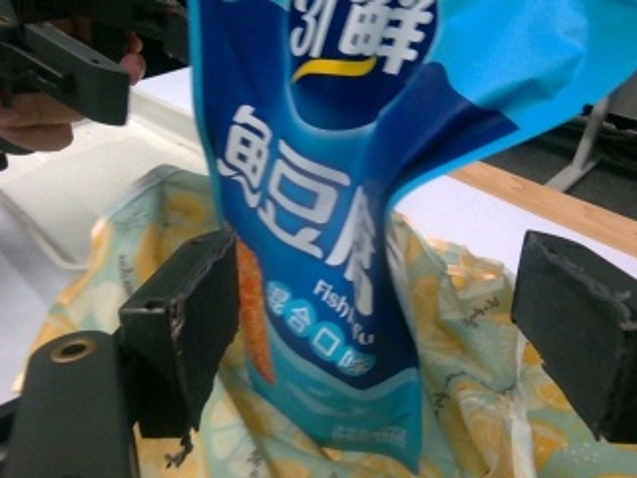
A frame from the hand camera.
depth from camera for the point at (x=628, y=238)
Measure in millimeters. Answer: 390 mm
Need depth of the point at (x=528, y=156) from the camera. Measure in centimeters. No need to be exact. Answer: 173 cm
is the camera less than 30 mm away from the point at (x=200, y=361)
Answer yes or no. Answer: no
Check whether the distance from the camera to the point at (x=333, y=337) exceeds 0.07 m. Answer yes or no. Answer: yes
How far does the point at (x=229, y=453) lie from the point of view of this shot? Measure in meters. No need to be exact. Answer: 0.18 m
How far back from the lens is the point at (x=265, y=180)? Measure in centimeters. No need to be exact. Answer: 18 cm
